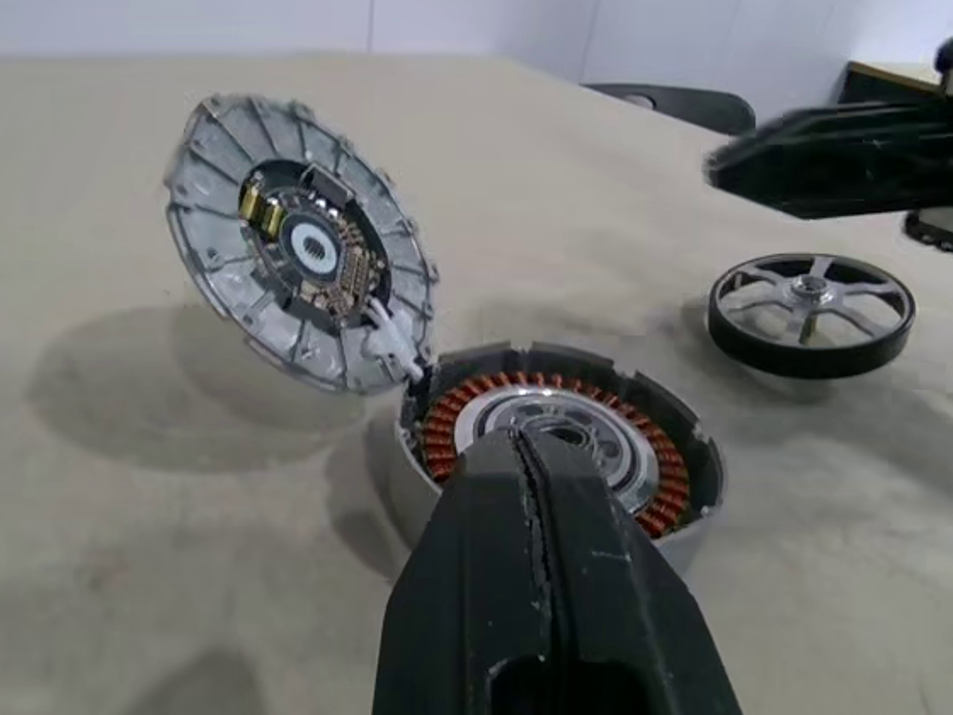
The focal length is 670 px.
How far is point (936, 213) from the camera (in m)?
0.190
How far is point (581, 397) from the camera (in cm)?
20.8
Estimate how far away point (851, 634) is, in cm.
16.9
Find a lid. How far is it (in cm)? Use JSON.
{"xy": [295, 237], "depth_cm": 18.8}
